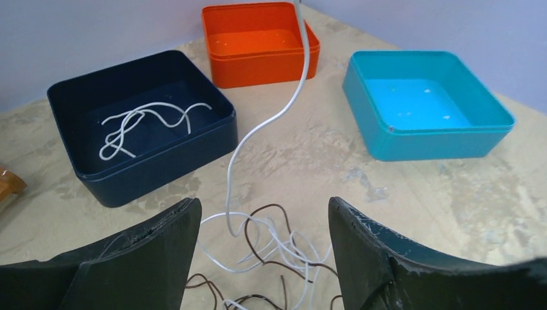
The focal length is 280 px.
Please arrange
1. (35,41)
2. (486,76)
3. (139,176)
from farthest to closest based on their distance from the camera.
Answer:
(486,76), (35,41), (139,176)

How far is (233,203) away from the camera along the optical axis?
12.77 inches

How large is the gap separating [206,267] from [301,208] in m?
0.122

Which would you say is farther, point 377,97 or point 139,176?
point 377,97

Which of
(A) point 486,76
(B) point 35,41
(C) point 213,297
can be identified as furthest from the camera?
(A) point 486,76

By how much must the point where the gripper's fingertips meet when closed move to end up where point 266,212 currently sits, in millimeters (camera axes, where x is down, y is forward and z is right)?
(38, 171, -5)

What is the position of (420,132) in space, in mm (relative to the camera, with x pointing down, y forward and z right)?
(-31, 339, 176)

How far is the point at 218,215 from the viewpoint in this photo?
0.312 meters

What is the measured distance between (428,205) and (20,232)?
1.501ft

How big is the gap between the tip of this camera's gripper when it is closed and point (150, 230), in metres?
0.064

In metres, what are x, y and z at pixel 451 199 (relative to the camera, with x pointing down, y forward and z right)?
(0.053, 0.343, 0.218)

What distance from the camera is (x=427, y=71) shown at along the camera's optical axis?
49.0cm

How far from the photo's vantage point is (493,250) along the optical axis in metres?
0.303

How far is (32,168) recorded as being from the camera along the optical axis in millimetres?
339

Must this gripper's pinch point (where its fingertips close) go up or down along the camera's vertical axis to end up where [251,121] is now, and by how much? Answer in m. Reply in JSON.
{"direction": "up", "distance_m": 0.079}

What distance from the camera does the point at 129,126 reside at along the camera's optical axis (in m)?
0.391

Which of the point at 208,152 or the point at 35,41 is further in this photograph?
the point at 35,41

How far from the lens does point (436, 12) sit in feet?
1.706

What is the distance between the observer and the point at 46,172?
336 mm

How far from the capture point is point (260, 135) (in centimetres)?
39.5

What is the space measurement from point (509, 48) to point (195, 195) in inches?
22.21

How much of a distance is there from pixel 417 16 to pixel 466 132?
323mm

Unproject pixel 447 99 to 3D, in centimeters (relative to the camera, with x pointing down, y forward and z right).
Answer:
(-10.0, 47.0, 29.2)

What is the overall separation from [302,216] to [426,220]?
0.145 meters

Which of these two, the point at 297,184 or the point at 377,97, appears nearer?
the point at 297,184

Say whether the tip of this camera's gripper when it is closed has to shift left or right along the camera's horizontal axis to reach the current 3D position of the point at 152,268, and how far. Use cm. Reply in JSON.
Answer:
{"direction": "left", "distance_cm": 3.3}

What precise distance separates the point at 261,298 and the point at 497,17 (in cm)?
56.8
